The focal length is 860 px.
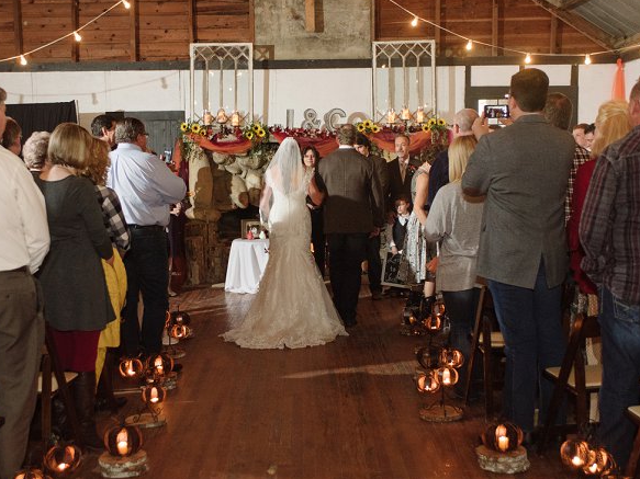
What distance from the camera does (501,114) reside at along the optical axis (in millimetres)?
12334

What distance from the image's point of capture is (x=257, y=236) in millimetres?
9598

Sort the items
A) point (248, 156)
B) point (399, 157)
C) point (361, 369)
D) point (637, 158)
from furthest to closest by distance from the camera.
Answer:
point (248, 156)
point (399, 157)
point (361, 369)
point (637, 158)

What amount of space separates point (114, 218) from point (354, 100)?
8.48 metres

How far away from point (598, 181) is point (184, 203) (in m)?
7.05

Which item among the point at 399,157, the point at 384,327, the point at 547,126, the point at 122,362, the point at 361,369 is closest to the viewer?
the point at 547,126

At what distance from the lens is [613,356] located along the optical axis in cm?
314

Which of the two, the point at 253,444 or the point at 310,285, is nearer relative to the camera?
the point at 253,444

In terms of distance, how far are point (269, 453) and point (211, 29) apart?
9.65 meters

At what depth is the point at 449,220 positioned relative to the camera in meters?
4.68

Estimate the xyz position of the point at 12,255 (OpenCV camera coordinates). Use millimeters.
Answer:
(-1105, 59, 3037)

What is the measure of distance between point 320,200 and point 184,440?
3.19m

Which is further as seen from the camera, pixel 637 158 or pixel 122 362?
pixel 122 362

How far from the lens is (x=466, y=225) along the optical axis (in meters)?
4.67

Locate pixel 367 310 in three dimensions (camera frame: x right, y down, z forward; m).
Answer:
(0.44, 0.67, 8.04)

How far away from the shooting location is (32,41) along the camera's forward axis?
1247 cm

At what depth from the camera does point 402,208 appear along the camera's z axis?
8.59m

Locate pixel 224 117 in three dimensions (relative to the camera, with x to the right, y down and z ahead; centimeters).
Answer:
(-129, -165, 1155)

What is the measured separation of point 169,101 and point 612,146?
10115mm

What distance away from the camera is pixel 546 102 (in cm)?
381

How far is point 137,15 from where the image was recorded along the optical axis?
12494 mm

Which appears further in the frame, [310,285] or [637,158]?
[310,285]

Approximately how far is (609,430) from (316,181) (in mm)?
4186
